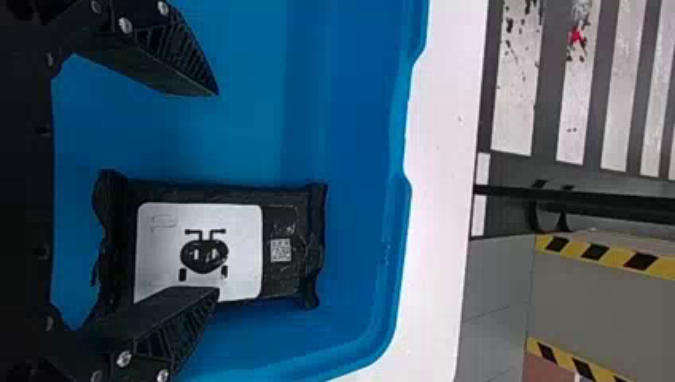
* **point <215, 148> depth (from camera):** 231 mm
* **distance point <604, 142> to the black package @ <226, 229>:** 3106 mm
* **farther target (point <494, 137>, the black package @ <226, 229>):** point <494, 137>
